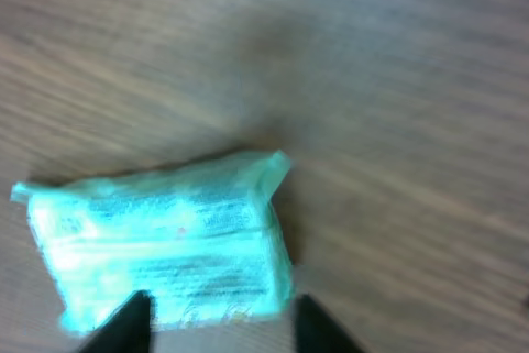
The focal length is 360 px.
I need to move sideways to line up with the teal packet at [169, 232], and the move is 2.6cm left.
From the viewpoint of this photo, the teal packet at [169, 232] is 14.1cm away.
